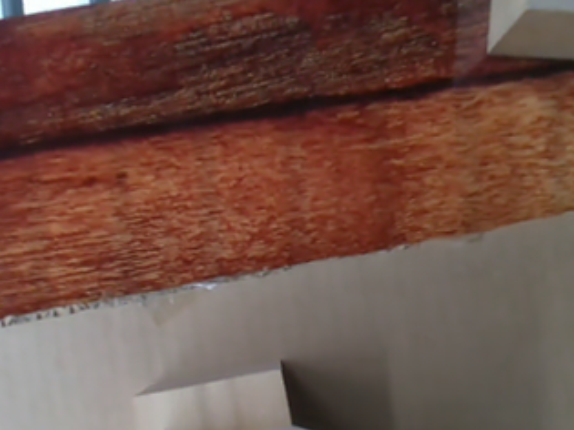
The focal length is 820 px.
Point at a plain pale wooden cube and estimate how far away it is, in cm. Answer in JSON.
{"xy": [549, 24], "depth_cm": 32.9}
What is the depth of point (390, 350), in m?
0.37
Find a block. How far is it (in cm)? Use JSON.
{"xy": [197, 410], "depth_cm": 30.9}
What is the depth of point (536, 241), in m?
0.37
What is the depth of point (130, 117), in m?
0.38
